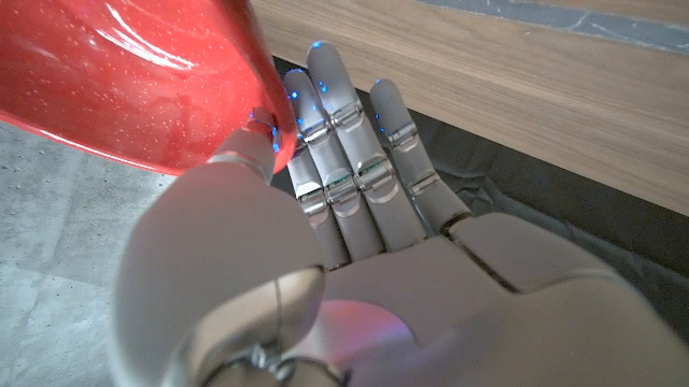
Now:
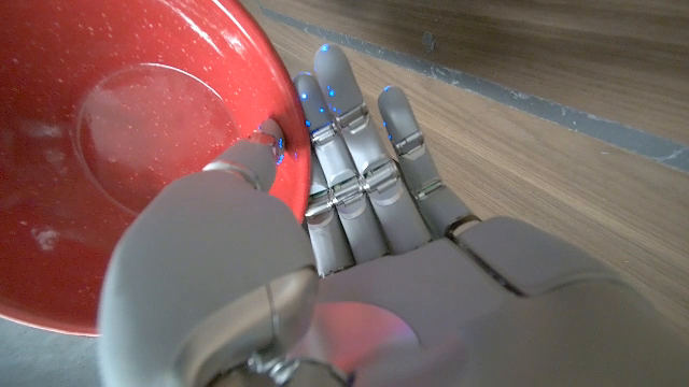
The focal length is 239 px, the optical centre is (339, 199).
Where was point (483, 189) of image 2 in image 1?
[438, 93]
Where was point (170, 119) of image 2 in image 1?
[117, 134]
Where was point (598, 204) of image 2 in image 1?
[531, 81]
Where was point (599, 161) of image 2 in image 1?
[525, 42]
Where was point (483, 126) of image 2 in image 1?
[423, 32]
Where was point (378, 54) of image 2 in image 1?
out of view
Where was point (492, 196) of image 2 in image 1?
[447, 97]
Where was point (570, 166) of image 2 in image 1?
[503, 52]
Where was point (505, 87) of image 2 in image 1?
out of view
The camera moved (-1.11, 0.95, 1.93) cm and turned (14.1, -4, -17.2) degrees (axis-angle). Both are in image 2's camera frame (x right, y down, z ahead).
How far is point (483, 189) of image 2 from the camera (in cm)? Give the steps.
Same point in image 1: (438, 93)
Lens distortion: small, but non-square pixels can throw off triangulation
Estimated depth: about 34.2 cm
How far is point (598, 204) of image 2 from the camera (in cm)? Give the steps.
Same point in image 1: (531, 81)
Lens distortion: small, but non-square pixels can throw off triangulation
Estimated depth: about 21.8 cm
